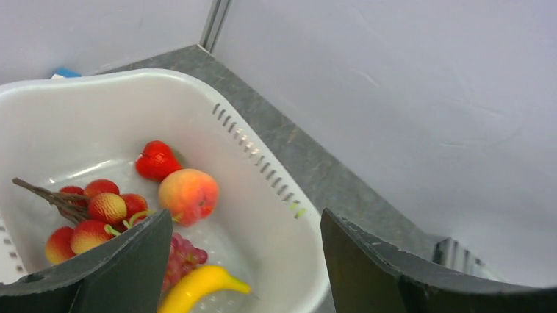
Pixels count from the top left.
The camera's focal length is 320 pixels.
Query: For someone opposite the camera, to bring the orange-red fruit at (58, 250) closer to the orange-pink peach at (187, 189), should I say move it to your right or left?
Result: left
Query: Suppose a toy car drives from the red fruit at (157, 163) straight to the photo's left side. Does it have to cross the middle of the photo?
Result: no
Query: If a wipe transition reveals the image starting from the left edge, is the gripper revealed before or after the orange-pink peach?
Result: after
Query: The red fruit at (157, 163) lands on which side, right or left, if the image is flipped top-to-bottom?
Result: left
